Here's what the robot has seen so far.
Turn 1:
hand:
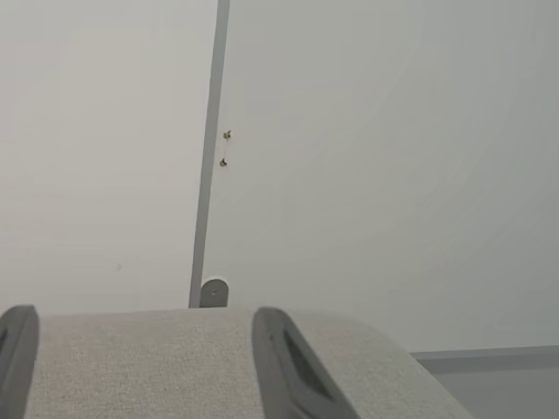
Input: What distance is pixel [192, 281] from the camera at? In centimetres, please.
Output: 75.0 centimeters
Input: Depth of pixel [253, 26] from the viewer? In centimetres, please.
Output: 67.4 centimeters
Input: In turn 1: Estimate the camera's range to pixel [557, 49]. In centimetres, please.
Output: 85.7 centimeters
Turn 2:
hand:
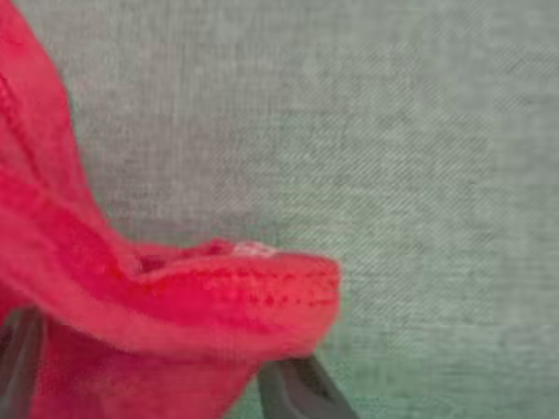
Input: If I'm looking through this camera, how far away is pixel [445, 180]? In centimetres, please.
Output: 12.5 centimeters
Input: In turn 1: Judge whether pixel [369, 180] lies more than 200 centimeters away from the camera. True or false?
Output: False
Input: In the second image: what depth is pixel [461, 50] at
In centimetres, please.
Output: 13.0 centimeters
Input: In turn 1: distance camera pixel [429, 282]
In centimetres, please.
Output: 96.7 centimeters
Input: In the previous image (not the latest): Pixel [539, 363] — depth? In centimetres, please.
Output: 125.0 centimeters
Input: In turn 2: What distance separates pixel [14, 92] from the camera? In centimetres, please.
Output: 10.8 centimeters
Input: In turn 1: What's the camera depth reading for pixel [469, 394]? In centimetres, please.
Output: 110.9 centimeters
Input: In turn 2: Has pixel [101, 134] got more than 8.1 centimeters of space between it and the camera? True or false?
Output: True
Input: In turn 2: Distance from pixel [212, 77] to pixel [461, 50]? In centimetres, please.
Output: 5.3 centimeters
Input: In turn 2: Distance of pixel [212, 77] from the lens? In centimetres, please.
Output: 11.9 centimeters
